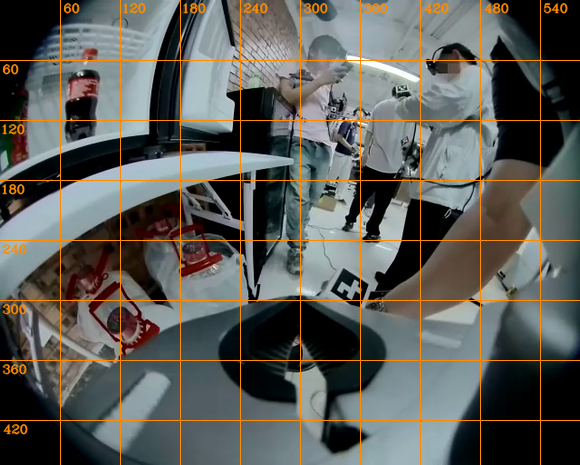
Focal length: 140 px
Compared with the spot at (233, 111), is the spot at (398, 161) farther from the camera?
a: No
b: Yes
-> b
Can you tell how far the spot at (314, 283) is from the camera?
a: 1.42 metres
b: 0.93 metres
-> b
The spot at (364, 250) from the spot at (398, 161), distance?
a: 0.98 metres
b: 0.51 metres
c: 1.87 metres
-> a
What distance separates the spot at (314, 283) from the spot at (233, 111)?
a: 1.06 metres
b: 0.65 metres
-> a
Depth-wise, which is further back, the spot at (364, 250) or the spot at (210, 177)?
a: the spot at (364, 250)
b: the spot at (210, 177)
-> a
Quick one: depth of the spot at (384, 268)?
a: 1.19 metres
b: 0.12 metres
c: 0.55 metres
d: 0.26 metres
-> a
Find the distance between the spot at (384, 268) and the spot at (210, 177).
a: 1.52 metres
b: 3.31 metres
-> a
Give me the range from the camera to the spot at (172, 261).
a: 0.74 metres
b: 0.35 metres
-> b
